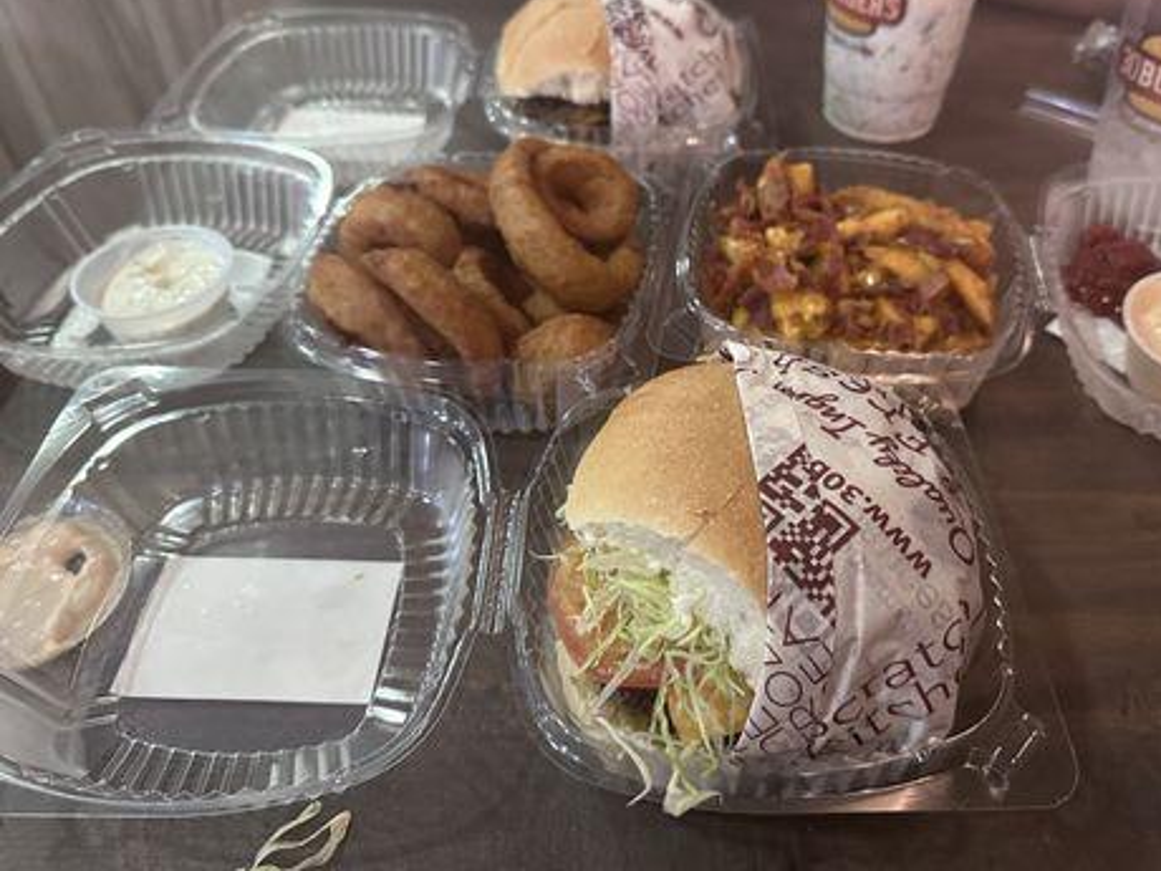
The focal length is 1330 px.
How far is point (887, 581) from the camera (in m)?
0.348
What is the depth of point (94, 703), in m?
0.396
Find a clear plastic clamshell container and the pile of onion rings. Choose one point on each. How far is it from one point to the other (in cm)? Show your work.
Clear plastic clamshell container: at (894, 781), depth ≈ 35.7 cm
Pile of onion rings: at (488, 258), depth ≈ 49.6 cm
Gap across the image ≈ 19.8 cm
Depth gap = 49.6 − 35.7 = 13.9 cm
Distance = √(gap across the image² + depth gap²) = √(19.8² + 13.9²) = 24.2 cm
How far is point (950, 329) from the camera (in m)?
0.476
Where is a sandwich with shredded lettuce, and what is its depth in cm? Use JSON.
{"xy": [665, 581], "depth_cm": 36.3}
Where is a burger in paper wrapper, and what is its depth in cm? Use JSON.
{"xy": [763, 574], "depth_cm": 34.5}
